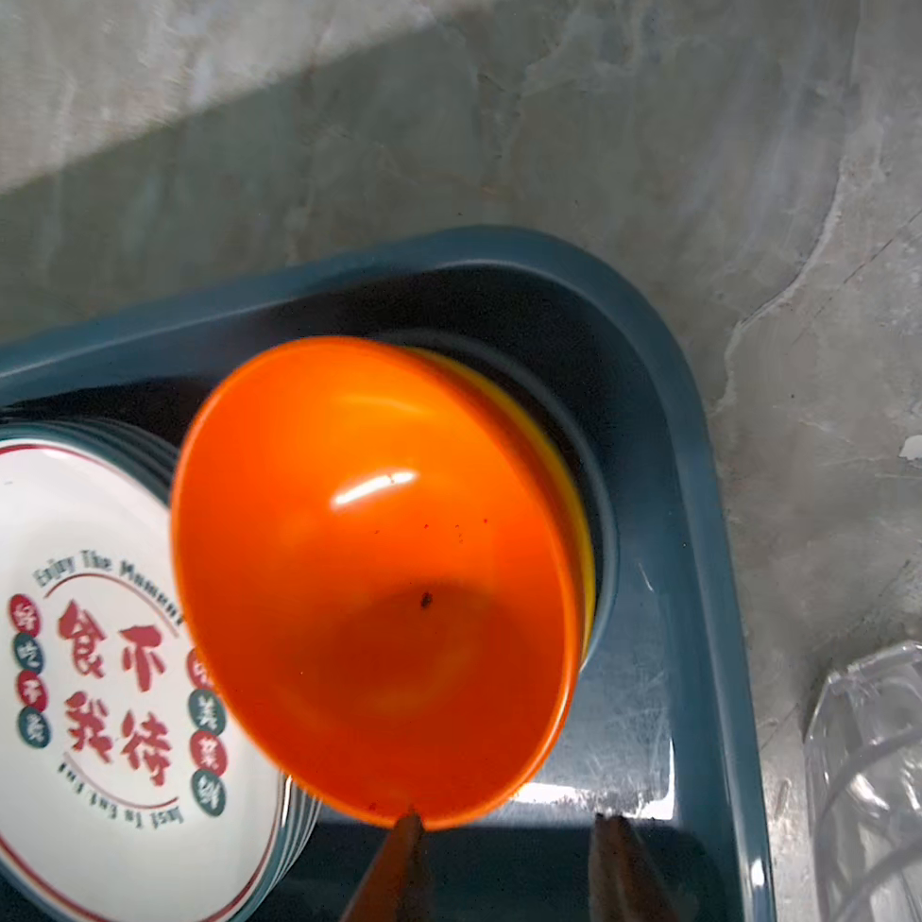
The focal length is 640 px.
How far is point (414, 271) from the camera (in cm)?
14.3
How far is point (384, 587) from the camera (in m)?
0.193
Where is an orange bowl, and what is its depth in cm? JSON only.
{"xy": [378, 571], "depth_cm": 19.0}
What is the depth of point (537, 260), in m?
0.135
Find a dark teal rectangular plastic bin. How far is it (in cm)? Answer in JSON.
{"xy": [655, 757], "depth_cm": 22.4}
